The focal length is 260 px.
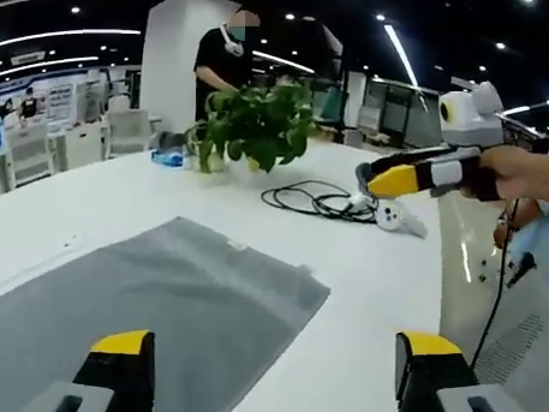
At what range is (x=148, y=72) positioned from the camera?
3.099 meters

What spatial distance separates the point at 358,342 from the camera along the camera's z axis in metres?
0.268

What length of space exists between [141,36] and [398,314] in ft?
19.774

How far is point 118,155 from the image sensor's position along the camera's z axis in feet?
7.664

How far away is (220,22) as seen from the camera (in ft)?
9.169

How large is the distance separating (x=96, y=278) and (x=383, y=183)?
0.409 metres

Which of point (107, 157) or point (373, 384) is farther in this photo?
point (107, 157)

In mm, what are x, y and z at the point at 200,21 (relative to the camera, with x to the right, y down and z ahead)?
(-999, -2435, 2598)

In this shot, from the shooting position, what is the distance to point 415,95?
480.9cm

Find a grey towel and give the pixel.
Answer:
[151,302]

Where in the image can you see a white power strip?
(397, 218)

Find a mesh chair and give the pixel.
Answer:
(533, 348)

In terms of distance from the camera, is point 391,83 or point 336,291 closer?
point 336,291

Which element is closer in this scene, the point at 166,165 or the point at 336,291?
the point at 336,291

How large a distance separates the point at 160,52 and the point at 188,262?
12.179 feet

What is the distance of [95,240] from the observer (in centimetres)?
39.7

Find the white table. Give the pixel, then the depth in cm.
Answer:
[354, 324], 29.6 cm

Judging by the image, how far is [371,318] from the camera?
307 mm

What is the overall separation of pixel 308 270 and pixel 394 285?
150 millimetres

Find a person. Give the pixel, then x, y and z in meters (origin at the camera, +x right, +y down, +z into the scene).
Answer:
(226, 48), at (-0.336, -1.072, 1.479)

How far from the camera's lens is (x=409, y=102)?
4.932 m

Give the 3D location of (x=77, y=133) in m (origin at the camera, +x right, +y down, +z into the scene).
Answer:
(-1.963, -0.745, 1.902)
